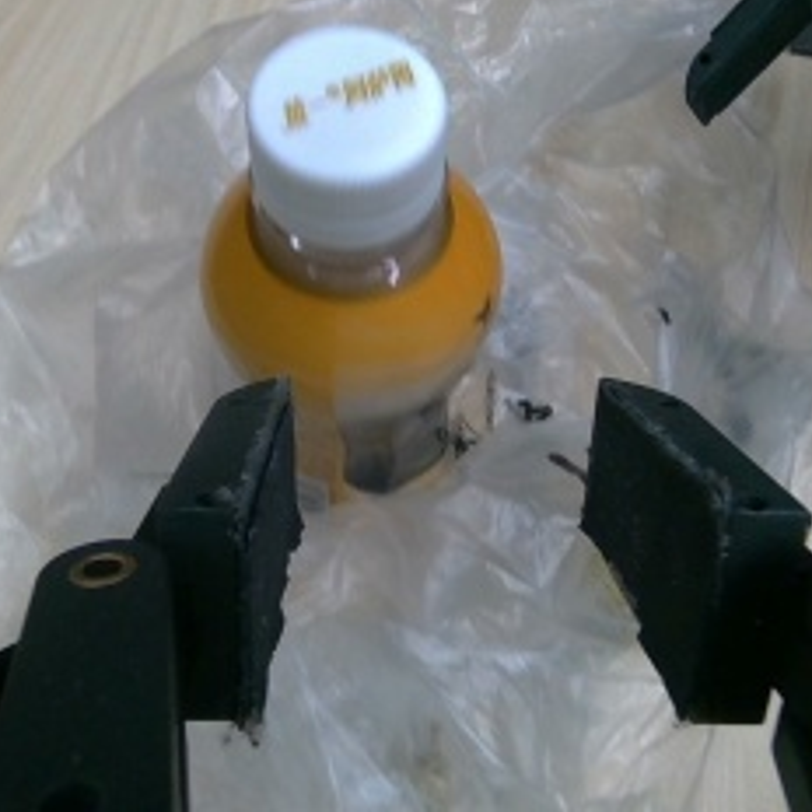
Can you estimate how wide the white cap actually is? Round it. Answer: 1 inch
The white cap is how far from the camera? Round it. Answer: 4 inches
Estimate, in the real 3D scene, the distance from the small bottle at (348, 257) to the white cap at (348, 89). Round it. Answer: 1 inch
